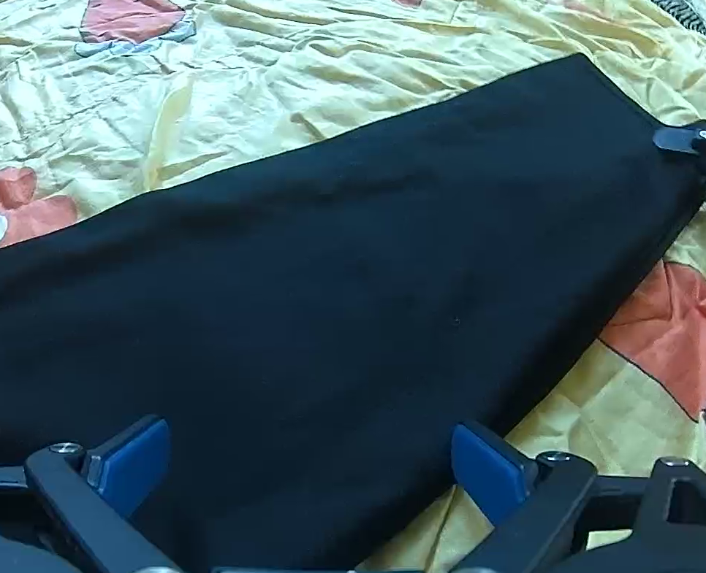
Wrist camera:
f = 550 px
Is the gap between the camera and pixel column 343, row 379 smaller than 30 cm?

yes

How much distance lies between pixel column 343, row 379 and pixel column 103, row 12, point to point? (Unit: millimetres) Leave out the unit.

431

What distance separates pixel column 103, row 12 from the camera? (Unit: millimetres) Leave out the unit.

418

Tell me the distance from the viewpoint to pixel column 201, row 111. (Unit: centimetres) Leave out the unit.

30.0

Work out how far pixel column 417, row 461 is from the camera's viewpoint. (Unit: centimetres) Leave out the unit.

16.4

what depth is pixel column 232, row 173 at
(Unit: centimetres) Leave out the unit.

25.6

